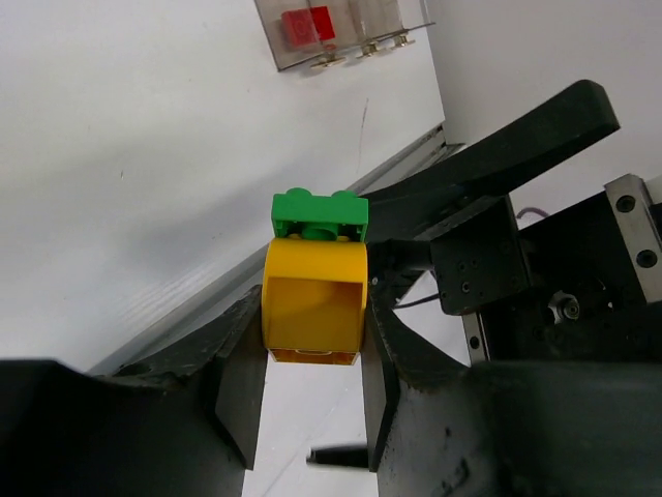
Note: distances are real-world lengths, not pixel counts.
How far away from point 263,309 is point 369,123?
449 mm

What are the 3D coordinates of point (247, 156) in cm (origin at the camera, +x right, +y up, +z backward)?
(-7.7, 8.9, -37.8)

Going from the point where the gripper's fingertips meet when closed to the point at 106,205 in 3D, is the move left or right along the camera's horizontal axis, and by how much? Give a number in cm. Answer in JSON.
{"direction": "left", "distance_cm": 15.2}

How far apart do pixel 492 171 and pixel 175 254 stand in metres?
0.254

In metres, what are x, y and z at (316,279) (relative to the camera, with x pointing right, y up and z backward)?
(-0.005, -0.008, -0.125)

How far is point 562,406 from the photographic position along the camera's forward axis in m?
0.032

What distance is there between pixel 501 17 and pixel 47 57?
0.611 meters

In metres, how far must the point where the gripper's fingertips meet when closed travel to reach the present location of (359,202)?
0.039

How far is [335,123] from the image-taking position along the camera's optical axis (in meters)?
0.473

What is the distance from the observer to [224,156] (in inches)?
14.12

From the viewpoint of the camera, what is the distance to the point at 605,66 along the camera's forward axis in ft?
1.856

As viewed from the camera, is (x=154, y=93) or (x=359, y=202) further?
(x=154, y=93)

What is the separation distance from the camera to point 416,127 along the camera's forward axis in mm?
620

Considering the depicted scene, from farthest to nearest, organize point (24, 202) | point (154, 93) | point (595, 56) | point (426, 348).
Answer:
point (595, 56)
point (154, 93)
point (24, 202)
point (426, 348)

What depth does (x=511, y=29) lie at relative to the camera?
2.006ft

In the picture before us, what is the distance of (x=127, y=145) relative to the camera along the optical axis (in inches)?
11.57

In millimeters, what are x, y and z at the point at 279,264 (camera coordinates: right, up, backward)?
(-16, -4, -127)

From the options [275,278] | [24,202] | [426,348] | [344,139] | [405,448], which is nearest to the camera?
[405,448]

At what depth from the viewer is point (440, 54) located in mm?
690

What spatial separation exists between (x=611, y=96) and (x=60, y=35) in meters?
0.667

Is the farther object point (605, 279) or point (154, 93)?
point (154, 93)

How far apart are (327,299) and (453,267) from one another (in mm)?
94

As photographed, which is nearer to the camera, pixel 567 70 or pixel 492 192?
pixel 492 192

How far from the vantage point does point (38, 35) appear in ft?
0.825

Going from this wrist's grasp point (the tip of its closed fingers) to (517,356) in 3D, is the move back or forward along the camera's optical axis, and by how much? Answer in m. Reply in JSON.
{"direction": "forward", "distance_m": 0.032}

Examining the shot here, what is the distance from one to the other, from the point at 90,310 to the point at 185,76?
196 mm

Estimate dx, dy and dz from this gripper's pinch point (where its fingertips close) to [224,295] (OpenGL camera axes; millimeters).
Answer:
(-90, -22, -217)
